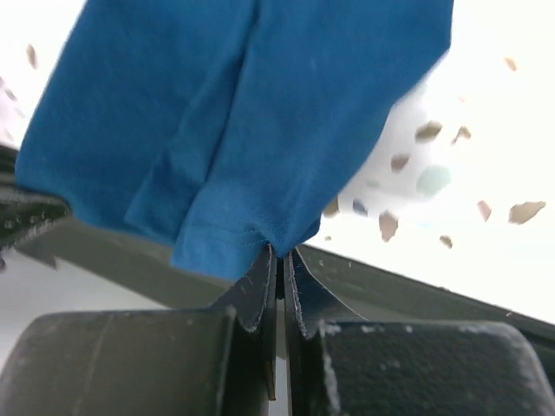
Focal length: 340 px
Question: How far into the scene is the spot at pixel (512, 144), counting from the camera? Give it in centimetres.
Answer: 17.5 centimetres

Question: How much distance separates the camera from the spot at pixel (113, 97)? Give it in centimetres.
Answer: 19.4 centimetres

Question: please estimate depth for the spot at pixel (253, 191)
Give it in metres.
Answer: 0.187 metres

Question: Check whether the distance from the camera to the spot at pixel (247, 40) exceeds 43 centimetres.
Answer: No

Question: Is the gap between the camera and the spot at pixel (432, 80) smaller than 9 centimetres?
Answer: No

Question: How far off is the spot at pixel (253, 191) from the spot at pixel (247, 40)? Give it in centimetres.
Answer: 8.5 centimetres

